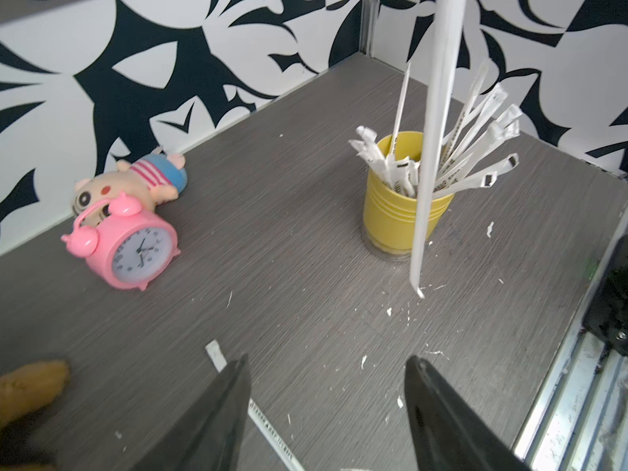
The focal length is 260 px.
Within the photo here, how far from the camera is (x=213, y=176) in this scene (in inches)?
21.10

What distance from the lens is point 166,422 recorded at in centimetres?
33.4

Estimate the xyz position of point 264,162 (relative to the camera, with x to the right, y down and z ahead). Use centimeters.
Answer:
(-10.2, -14.5, 55.2)

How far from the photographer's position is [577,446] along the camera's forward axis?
30.0 centimetres

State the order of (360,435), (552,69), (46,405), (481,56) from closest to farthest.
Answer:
(360,435) → (46,405) → (552,69) → (481,56)

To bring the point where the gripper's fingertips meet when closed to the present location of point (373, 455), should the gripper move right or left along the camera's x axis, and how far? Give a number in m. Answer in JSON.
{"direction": "right", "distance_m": 0.065}

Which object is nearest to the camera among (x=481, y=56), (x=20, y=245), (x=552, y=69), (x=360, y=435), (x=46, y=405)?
(x=360, y=435)

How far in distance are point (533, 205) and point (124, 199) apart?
2.198 ft

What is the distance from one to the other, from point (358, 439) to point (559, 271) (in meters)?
0.39

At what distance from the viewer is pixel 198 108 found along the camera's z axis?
0.57 meters

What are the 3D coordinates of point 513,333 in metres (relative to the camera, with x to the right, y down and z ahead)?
(0.280, 0.129, 0.364)

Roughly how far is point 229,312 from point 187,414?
0.34 meters

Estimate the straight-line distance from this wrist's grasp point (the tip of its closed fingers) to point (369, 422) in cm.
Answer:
28.6

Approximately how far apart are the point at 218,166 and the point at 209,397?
52.9 centimetres

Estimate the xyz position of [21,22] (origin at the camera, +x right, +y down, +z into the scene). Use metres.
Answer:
(-0.391, -0.267, 0.356)

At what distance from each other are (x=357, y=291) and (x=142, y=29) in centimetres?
54.1

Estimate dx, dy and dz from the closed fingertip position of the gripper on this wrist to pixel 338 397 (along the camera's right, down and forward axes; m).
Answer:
(0.028, 0.144, 0.240)

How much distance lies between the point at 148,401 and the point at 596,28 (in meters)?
0.92

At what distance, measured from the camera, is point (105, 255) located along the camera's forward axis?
344mm

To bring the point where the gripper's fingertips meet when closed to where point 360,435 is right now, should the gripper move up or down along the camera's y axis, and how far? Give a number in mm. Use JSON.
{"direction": "down", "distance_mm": 174}

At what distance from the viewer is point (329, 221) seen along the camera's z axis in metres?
0.47

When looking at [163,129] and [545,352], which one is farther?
[163,129]

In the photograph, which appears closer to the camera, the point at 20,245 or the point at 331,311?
the point at 331,311

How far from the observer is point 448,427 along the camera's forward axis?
6.4 cm

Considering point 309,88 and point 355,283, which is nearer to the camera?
point 355,283

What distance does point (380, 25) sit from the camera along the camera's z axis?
2.456 ft

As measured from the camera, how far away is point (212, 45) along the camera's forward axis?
1.713ft
